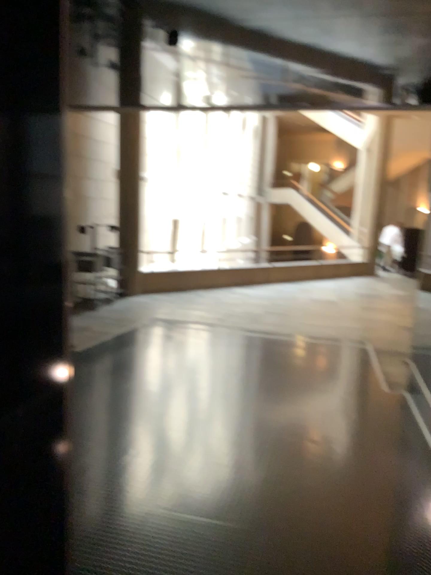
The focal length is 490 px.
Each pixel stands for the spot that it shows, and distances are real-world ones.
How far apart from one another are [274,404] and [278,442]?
0.75 metres

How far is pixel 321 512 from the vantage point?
2707mm

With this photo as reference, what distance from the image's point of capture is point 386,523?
265 centimetres

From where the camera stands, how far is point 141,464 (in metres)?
3.10

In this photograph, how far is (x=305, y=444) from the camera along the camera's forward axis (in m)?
3.59

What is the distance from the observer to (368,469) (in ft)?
10.7

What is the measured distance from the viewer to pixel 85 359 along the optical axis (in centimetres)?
123

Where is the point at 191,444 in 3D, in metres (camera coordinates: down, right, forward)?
(1.14, -0.18, 3.50)

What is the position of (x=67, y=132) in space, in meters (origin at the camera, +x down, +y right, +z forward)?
(-0.35, -0.34, 1.10)

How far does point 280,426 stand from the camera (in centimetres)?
390

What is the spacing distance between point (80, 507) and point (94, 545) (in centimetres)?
30

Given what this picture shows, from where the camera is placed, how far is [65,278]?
112 cm

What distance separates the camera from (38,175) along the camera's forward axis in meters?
1.03

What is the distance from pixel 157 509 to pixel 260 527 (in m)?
0.56

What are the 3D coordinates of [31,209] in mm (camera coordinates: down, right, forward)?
(-162, -390, 1025)
